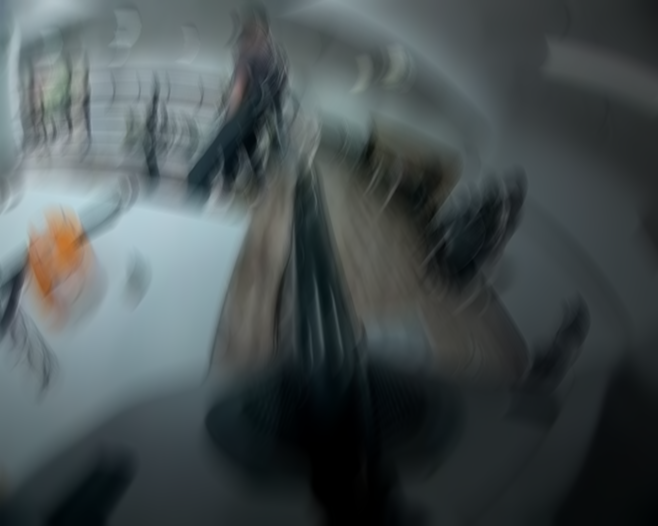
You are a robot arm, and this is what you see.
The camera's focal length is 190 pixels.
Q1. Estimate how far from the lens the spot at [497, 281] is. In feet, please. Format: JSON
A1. {"estimate_ft": 7.5}

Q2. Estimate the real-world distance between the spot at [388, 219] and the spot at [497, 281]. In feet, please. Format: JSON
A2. {"estimate_ft": 6.7}

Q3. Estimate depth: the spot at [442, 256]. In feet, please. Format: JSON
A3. {"estimate_ft": 7.2}

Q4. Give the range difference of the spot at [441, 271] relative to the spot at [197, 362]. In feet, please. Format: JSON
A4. {"estimate_ft": 6.6}

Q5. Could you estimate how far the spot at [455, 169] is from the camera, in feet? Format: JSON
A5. {"estimate_ft": 10.1}

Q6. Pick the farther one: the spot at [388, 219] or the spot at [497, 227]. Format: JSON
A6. {"estimate": "spot at [388, 219]"}

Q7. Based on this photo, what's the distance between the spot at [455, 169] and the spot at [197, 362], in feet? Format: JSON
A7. {"estimate_ft": 14.6}

